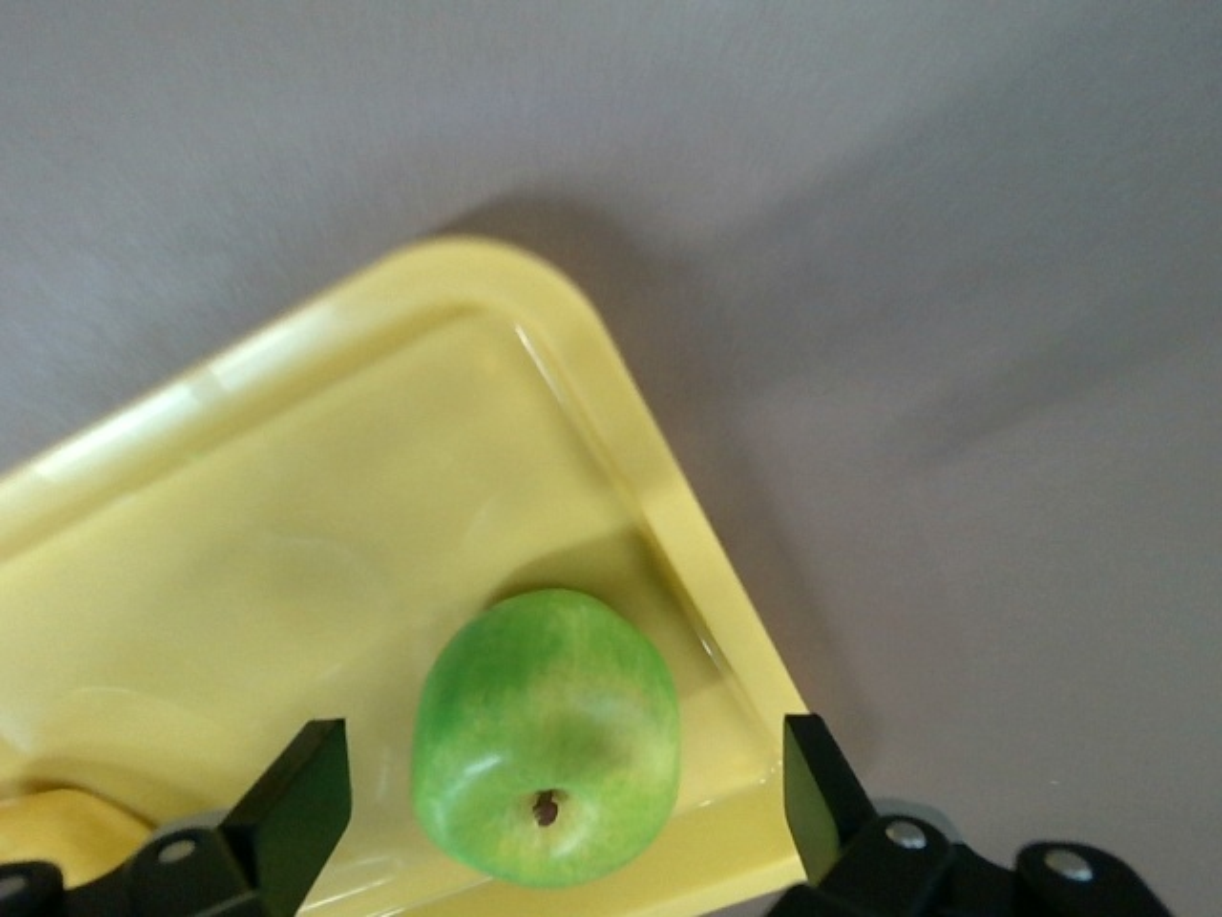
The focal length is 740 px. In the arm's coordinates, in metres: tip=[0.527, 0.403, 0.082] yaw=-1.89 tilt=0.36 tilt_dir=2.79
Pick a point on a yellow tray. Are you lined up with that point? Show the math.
Yellow tray: at (252, 558)
Spot straight below the gripper: (581, 530)
Error right in the image ≈ -0.109 m
Error up in the image ≈ -0.011 m
Image right, in the arm's axes = (cos(yaw), sin(yaw)) = (cos(-1.89), sin(-1.89)) = (-0.314, -0.949)
Image up, in the arm's axes = (-sin(yaw), cos(yaw)) = (0.949, -0.314)
Move = error right × image right + error up × image up = -0.109 × (-0.314, -0.949) + (-0.011) × (0.949, -0.314) = (0.024, 0.107) m
Goal = tip + move = (0.527, 0.403) + (0.024, 0.107) = (0.551, 0.510) m
Length of the move = √(0.024² + 0.107²) = 0.110 m
Lined up (within 0.02 m)? 0.110 ≥ 0.02, so no
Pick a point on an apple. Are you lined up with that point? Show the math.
Apple: at (545, 744)
Spot straight below the gripper: (581, 530)
Error right in the image ≈ -0.009 m
Error up in the image ≈ -0.034 m
Image right, in the arm's axes = (cos(yaw), sin(yaw)) = (cos(-1.89), sin(-1.89)) = (-0.314, -0.949)
Image up, in the arm's axes = (-sin(yaw), cos(yaw)) = (0.949, -0.314)
Move = error right × image right + error up × image up = -0.009 × (-0.314, -0.949) + (-0.034) × (0.949, -0.314) = (-0.029, 0.019) m
Goal = tip + move = (0.527, 0.403) + (-0.029, 0.019) = (0.498, 0.422) m
Length of the move = √((-0.029)² + 0.019²) = 0.035 m
Lined up (within 0.02 m)? 0.035 ≥ 0.02, so no
